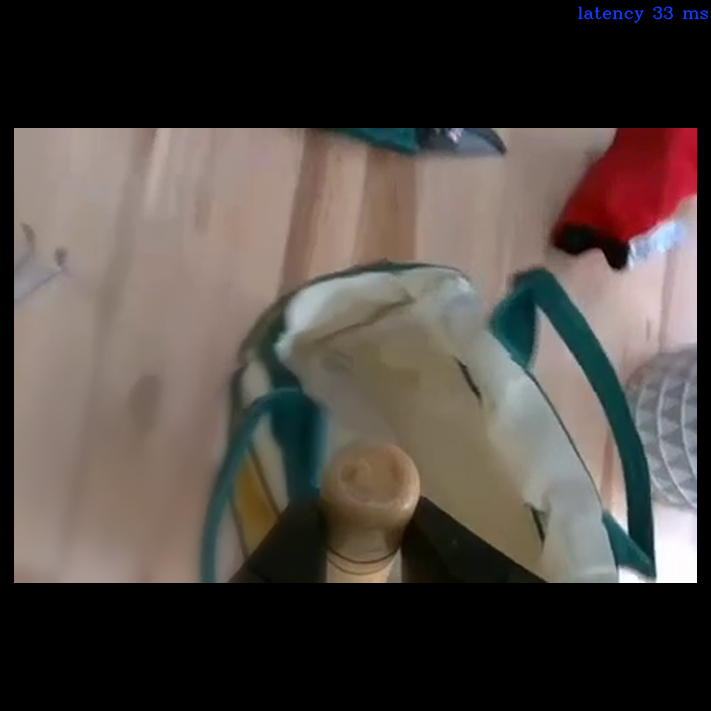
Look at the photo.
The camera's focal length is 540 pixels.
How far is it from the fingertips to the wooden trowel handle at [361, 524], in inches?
0.7
